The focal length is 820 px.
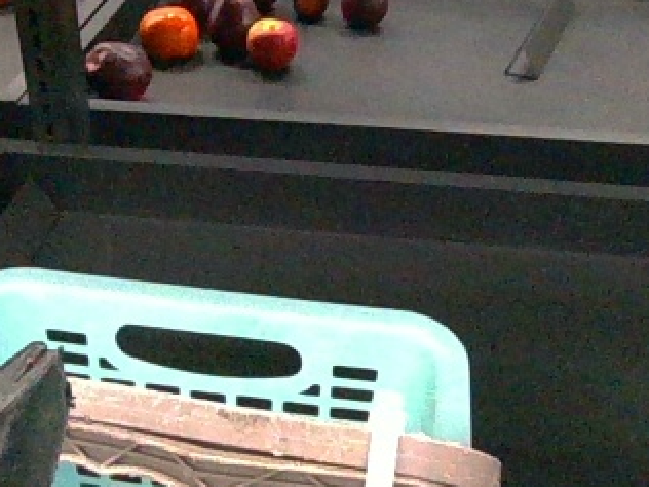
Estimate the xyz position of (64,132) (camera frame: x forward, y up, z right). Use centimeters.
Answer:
(82.5, 11.3, -26.4)

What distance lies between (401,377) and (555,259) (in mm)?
401

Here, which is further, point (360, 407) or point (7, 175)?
point (7, 175)

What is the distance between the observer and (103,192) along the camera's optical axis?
2.717 ft

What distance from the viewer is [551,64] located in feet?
3.945

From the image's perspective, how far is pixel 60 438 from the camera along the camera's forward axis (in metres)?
0.104

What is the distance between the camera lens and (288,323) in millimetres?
440

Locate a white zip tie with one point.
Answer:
(378, 457)

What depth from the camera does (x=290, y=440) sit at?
0.232 metres

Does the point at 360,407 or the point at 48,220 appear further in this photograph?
the point at 48,220

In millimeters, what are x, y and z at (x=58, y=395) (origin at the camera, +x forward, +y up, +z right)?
(98, -18, -32)

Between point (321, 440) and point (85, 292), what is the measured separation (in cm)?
26.0

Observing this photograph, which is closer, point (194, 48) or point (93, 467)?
point (93, 467)

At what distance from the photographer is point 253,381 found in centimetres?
46.1

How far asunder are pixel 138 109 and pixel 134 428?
707 mm

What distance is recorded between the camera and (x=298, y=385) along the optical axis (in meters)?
0.461

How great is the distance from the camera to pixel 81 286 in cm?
45.5

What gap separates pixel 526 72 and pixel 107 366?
0.863 metres
